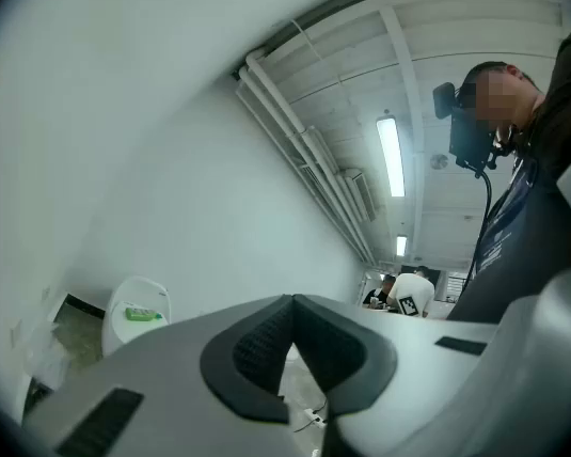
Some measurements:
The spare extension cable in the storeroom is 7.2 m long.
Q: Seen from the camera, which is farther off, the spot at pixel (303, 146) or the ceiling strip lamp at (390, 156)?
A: spot at pixel (303, 146)
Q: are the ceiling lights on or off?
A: The ceiling lights are on.
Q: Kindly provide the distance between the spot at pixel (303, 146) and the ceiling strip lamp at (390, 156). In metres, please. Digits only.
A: 1.34
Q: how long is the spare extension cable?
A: 7.2 m
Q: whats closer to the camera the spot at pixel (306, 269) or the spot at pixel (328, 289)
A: spot at pixel (306, 269)
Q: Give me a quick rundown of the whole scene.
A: It's a tilted wide-angle view of a white-walled room with pipes and lit lamps along the ceiling. Black gripper jaws are in front of a pale surface, with a white chair holding a green pack on the left. A person in dark clothes with gear near their face stands on the right, and someone in a white top is further back.
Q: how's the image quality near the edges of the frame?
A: Distorted, with dark corners
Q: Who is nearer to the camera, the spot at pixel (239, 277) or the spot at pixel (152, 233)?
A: spot at pixel (152, 233)
